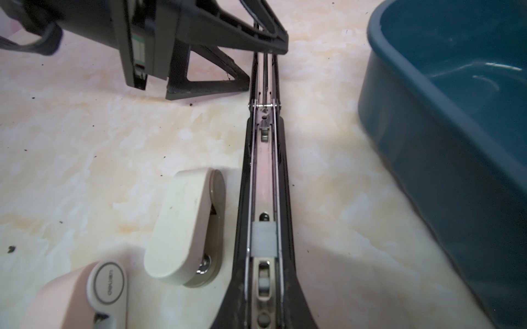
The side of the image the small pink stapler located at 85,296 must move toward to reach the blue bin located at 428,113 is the right.
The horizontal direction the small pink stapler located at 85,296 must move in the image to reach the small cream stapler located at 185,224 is right.
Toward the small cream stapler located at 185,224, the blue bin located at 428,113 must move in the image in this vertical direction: down.
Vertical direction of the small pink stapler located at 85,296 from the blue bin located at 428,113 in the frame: down
